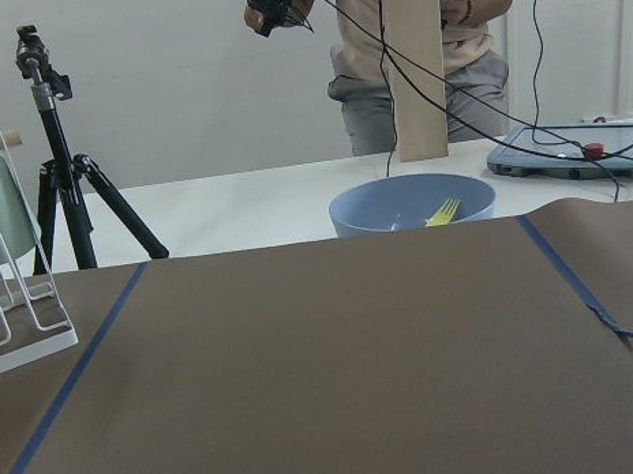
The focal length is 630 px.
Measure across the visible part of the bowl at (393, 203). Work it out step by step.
Real span ≈ 19.7 cm
Opposite edges: (329, 212), (494, 190)
Span in the image = √((494 - 329)² + (212 - 190)²) = 166 px
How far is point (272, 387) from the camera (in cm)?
44.2
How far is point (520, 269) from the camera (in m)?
0.543
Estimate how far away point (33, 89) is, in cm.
78.2
